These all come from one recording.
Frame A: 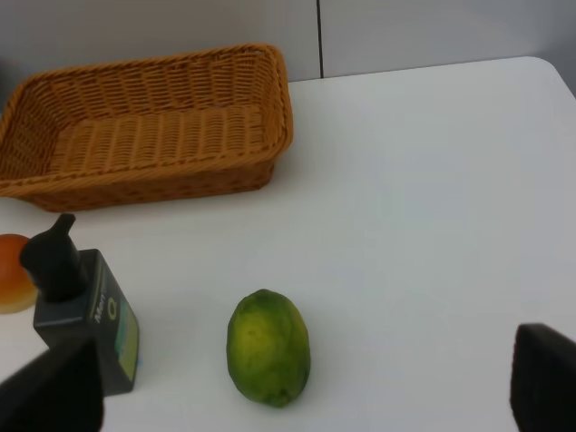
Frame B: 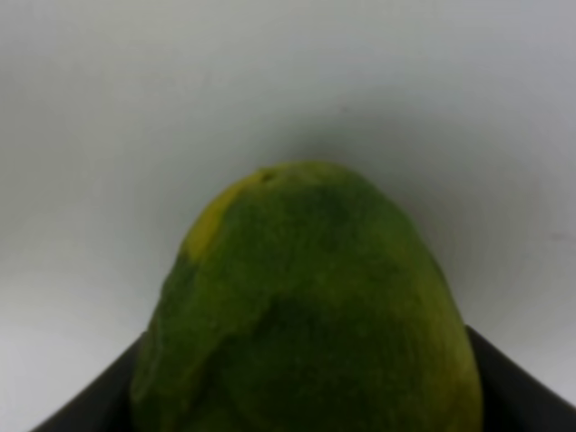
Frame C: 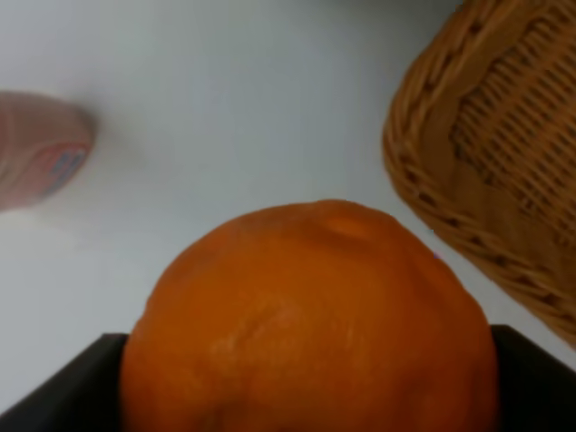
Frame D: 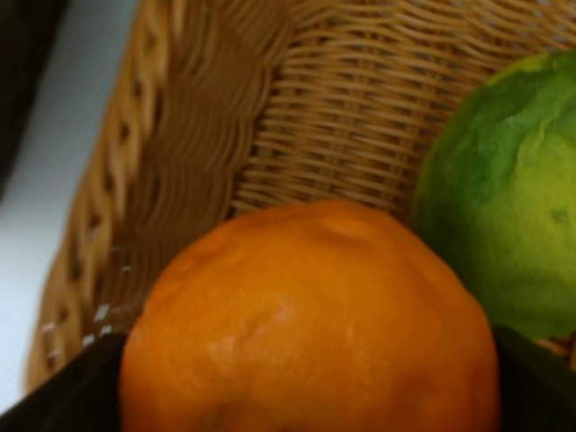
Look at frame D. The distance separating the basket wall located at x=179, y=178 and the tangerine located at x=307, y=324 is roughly 4.0 inches.
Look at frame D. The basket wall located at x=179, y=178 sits 6.8 inches from the camera.
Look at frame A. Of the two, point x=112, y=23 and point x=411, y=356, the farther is point x=112, y=23.
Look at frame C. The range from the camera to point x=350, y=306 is 3.3 inches.
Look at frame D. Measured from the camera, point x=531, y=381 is 3.9 inches away.
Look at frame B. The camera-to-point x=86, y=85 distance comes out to 4.9 inches.
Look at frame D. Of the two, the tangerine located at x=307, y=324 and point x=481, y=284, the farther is point x=481, y=284.
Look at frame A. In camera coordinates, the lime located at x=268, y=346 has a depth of 14.0 inches.
